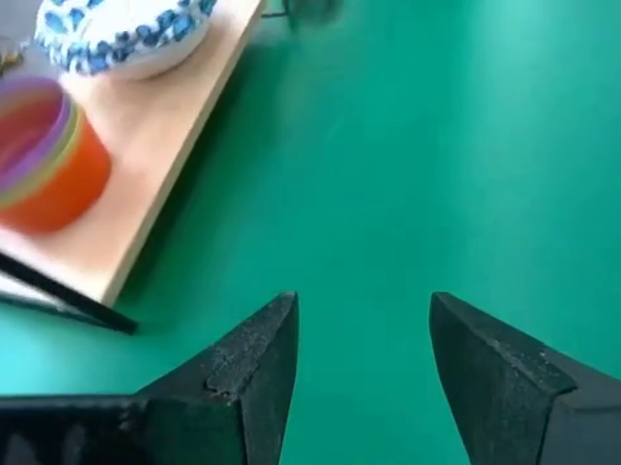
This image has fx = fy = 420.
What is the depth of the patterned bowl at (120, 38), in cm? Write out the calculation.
Physical size ≈ 14.6 cm
Edges: (35, 39), (202, 39)
Apparent size = 202 - 35 = 167 px
Distance from the camera = focal length × physical size / apparent size = 420 × 14.6 / 167 = 36.7 cm
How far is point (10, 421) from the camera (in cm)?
3.5
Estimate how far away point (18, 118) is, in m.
0.336
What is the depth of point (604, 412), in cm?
4.8
